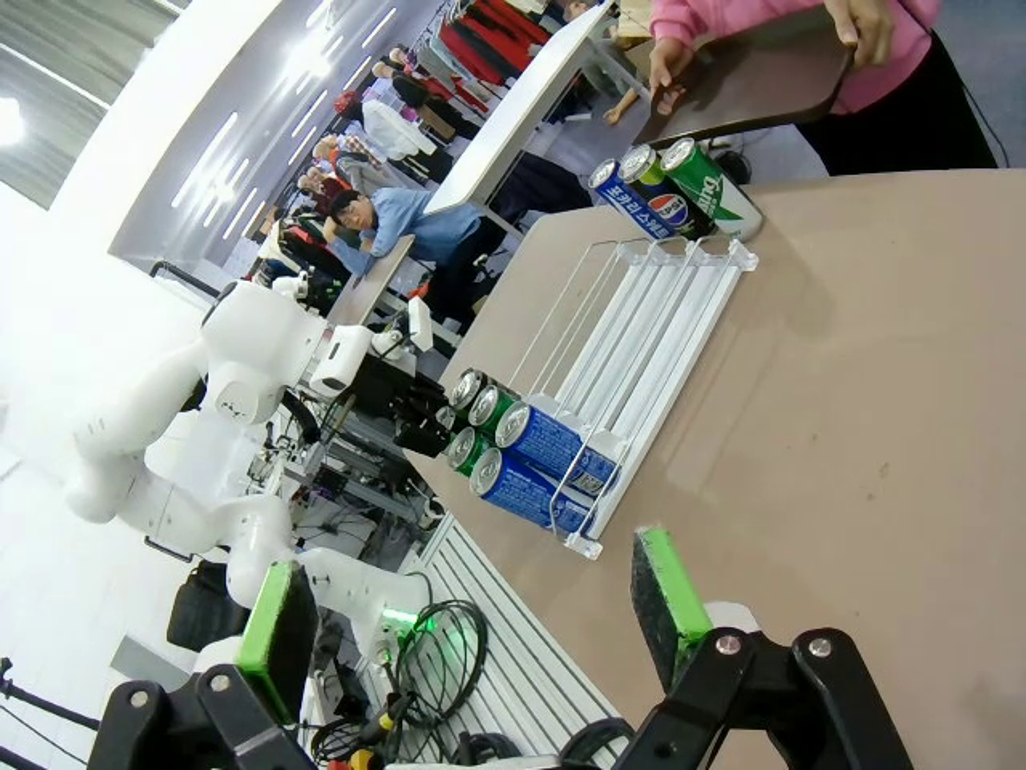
foreground pick, the dark can at pixel (638, 167) vs the blue can at pixel (504, 482): The blue can.
required jaw opening for the blue can at pixel (504, 482): 5.0 centimetres.
object length the blue can at pixel (504, 482): 13.0 centimetres.
